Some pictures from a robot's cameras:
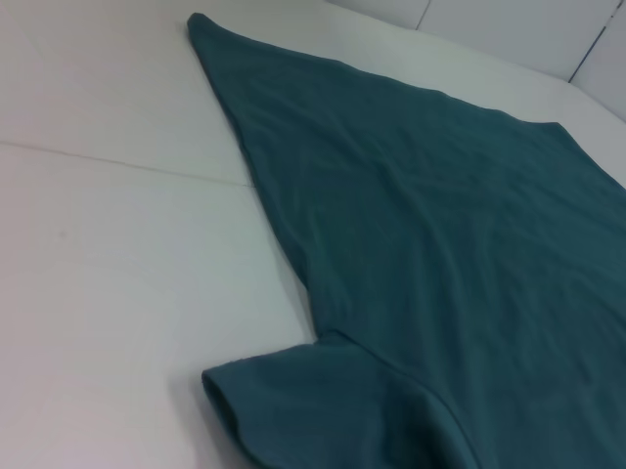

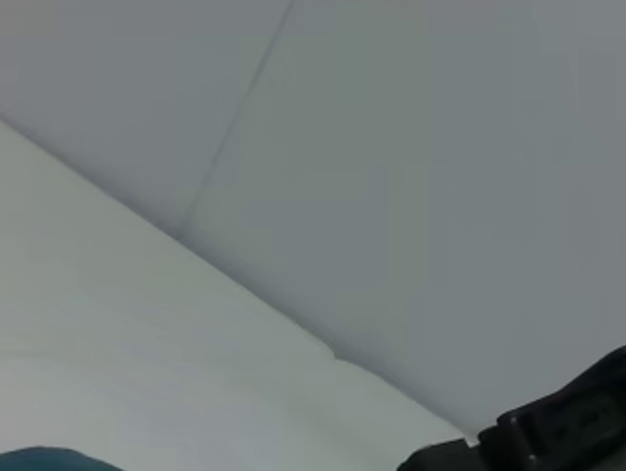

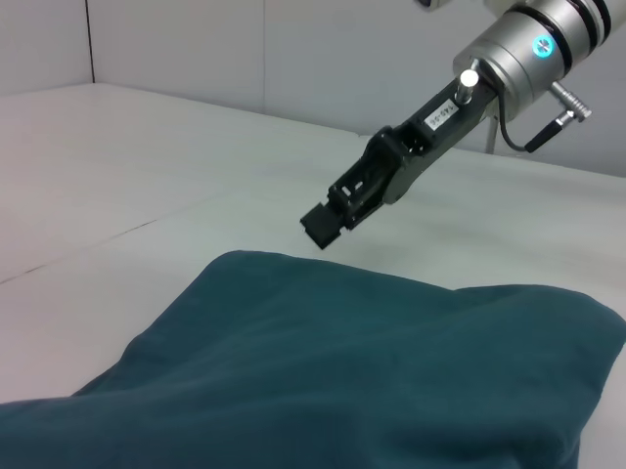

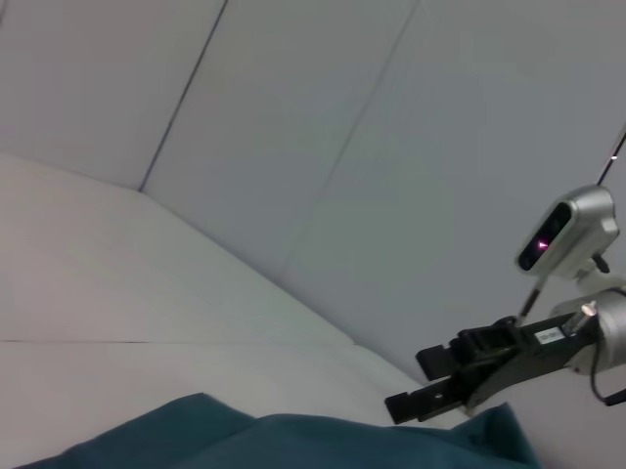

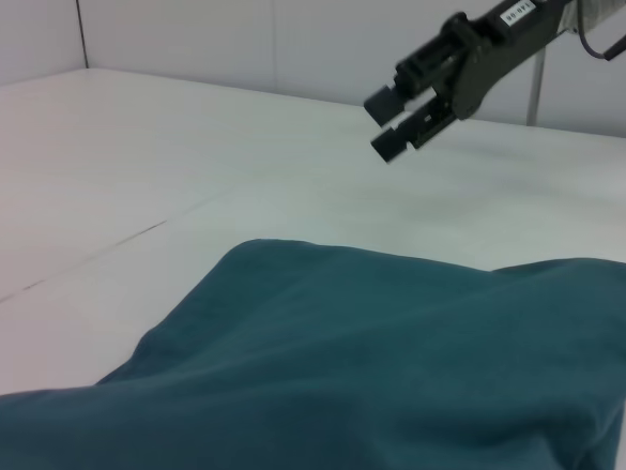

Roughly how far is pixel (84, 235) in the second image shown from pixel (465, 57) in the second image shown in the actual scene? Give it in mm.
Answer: Around 318 mm, point to point.
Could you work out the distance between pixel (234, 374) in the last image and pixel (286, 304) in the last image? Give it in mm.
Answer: Straight line: 88 mm.
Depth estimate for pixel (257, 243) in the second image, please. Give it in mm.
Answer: Close to 998 mm.
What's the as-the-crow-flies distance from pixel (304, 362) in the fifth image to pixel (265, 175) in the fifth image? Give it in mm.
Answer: ~332 mm
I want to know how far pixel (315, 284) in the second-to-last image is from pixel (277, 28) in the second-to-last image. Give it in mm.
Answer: That's roughly 483 mm.
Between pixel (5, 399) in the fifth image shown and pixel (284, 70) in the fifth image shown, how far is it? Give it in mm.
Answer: About 732 mm apart.
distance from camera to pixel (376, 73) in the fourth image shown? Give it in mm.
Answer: Looks like 1001 mm.
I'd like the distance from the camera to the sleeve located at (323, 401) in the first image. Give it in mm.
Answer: 267 mm from the camera.
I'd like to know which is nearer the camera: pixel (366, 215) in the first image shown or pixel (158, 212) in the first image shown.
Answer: pixel (158, 212) in the first image shown
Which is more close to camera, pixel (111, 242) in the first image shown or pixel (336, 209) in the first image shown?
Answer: Pixel (111, 242) in the first image shown, it seems.
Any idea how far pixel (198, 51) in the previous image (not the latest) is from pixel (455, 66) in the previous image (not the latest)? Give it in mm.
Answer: They're about 508 mm apart.
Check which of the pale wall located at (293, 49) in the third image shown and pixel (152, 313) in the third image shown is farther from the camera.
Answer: The pale wall located at (293, 49) in the third image shown is deeper.
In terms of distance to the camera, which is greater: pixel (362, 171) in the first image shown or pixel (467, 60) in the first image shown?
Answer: It would be pixel (467, 60) in the first image shown.
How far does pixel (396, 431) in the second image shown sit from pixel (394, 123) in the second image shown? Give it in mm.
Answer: Roughly 261 mm in a straight line.
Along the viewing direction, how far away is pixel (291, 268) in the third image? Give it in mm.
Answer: About 461 mm.
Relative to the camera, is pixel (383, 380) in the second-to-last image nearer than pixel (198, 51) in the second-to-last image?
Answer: yes
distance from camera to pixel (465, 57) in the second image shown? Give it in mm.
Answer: Close to 935 mm.
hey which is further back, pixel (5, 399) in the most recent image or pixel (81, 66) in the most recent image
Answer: The more distant is pixel (81, 66) in the most recent image.
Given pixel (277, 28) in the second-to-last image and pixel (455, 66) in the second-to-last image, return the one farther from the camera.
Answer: Pixel (277, 28) in the second-to-last image.
